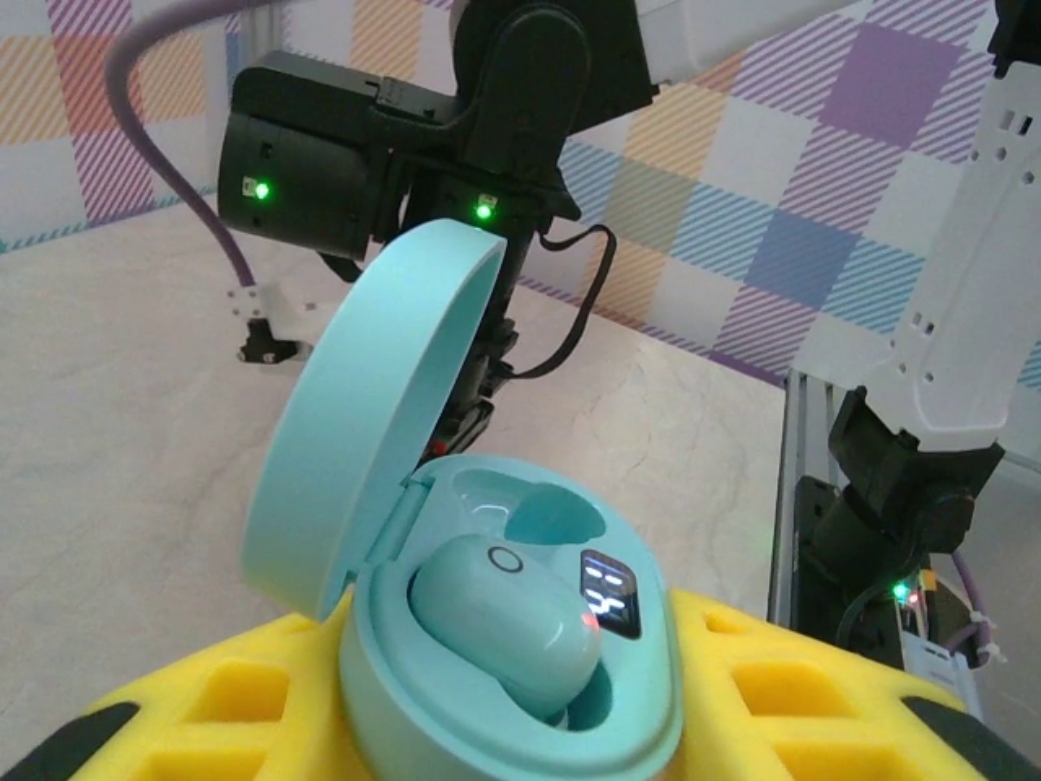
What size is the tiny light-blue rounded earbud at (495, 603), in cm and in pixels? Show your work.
Actual span ≈ 2.0 cm
Edge pixels: (433, 553), (589, 678)
Span in pixels = √((589 − 433)² + (678 − 553)²) = 200 px
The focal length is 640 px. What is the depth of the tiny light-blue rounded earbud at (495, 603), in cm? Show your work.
Distance from the camera = focal length × actual span ÷ span in pixels = 640 × 2.0 ÷ 200 = 6.4 cm
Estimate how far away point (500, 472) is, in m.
0.100
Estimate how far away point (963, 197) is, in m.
0.315
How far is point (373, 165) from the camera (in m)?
0.239
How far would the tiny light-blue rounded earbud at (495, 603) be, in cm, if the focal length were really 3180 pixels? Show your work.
Distance from the camera = focal length × actual span ÷ span in pixels = 3180 × 2.0 ÷ 200 = 31.8 cm
